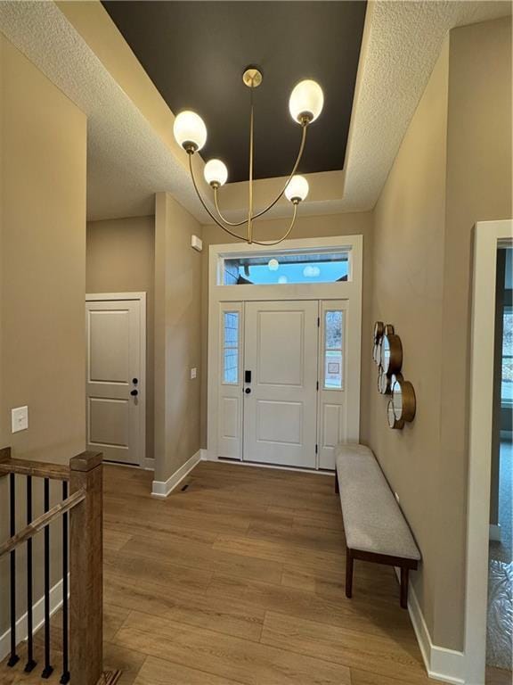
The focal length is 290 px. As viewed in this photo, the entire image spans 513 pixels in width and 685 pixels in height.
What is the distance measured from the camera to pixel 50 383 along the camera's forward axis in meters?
1.64

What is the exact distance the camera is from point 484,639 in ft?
4.23

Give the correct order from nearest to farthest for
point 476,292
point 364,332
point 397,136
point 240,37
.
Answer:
point 476,292
point 240,37
point 397,136
point 364,332

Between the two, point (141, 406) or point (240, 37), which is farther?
point (141, 406)

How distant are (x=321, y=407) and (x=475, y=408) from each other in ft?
6.89

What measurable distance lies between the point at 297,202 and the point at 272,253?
5.11 ft

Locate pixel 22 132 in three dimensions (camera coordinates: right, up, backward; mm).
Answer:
(-1181, 1060, -1449)

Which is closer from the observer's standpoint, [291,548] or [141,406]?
[291,548]

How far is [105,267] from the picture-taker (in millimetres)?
3477

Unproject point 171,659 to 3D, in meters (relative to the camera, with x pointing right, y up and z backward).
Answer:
(-0.41, -1.52, -1.38)

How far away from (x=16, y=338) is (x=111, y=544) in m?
1.69

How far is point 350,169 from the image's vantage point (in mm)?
2391

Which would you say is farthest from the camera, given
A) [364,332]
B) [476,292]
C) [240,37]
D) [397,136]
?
[364,332]

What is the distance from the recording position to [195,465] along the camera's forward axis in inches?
138

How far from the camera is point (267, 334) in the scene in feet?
11.3

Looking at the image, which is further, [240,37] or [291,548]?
[291,548]

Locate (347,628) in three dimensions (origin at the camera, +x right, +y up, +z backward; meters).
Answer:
(0.49, -1.55, -1.55)

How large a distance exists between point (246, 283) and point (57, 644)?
3221 millimetres

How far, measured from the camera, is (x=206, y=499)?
2.76 metres

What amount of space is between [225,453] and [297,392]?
1202 mm

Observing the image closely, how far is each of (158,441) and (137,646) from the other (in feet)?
5.23

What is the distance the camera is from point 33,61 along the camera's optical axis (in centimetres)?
148

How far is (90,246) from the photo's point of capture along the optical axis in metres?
3.50
